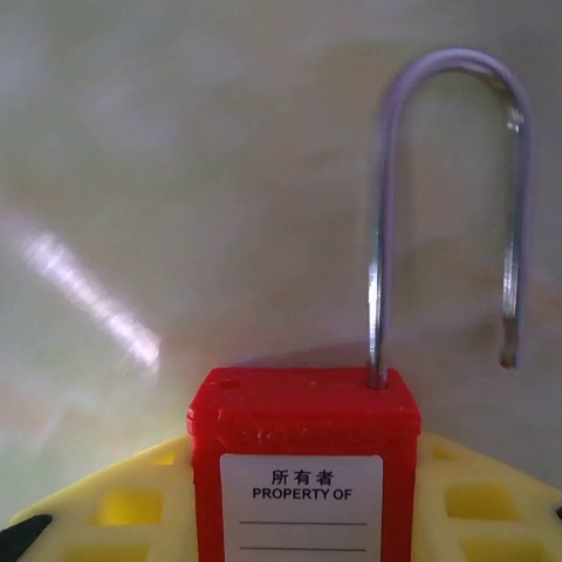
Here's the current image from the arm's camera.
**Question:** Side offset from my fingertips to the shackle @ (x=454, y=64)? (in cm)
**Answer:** 2.7 cm right.

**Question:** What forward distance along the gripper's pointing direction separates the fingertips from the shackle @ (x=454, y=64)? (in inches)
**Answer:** Approx. 0.8 in.

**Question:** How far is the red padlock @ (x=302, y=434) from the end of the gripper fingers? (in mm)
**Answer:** Approx. 24 mm.

